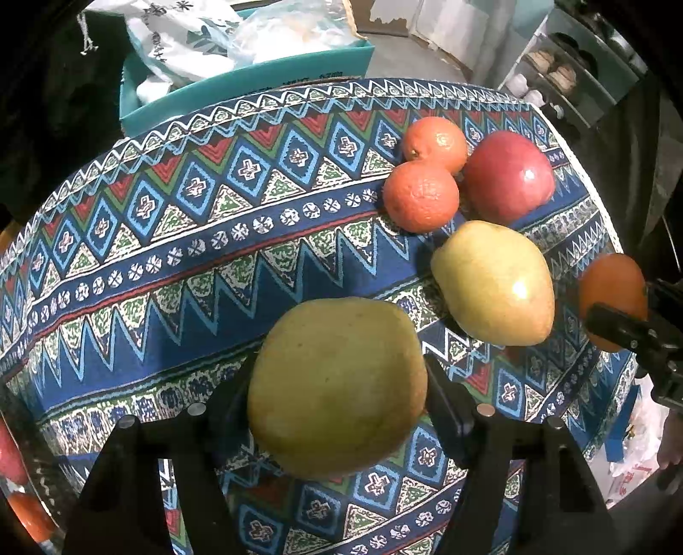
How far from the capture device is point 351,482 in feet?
0.378

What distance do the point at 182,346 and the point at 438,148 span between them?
0.632ft

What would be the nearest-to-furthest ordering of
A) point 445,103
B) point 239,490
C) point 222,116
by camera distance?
1. point 239,490
2. point 222,116
3. point 445,103

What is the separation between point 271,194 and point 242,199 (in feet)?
0.061

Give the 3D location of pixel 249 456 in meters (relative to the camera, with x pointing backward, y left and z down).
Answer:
(-0.110, 0.047, 0.087)

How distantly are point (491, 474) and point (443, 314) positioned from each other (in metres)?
0.118

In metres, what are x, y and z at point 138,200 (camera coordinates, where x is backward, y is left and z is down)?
(-0.126, 0.130, -0.056)

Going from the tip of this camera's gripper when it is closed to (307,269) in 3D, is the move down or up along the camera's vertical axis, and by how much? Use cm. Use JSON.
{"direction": "up", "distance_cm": 4.5}

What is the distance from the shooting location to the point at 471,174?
153mm

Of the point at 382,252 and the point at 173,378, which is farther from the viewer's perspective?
the point at 382,252

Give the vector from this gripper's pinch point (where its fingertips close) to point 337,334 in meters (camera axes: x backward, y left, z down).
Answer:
(0.047, 0.001, -0.020)

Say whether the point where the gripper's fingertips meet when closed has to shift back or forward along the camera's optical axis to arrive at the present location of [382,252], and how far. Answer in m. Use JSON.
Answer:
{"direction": "forward", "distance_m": 0.029}

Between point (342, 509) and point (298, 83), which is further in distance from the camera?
point (298, 83)

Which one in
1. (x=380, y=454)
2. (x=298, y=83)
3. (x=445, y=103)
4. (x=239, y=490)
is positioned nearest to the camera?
(x=380, y=454)

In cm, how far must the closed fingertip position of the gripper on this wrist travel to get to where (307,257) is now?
5.8

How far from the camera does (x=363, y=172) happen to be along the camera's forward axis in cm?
16.9

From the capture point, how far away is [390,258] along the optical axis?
0.160m

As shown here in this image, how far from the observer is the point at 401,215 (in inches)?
5.64

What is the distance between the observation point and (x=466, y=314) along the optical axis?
0.401ft

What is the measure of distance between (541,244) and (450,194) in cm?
13.6

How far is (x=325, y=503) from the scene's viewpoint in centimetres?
10.8

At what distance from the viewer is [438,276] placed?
0.442 ft

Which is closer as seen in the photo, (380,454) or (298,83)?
(380,454)

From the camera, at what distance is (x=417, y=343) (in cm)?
9.8

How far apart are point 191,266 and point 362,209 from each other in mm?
110

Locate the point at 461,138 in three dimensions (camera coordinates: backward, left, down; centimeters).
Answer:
(-14.6, -8.4, -10.3)

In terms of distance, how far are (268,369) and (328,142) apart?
153 millimetres
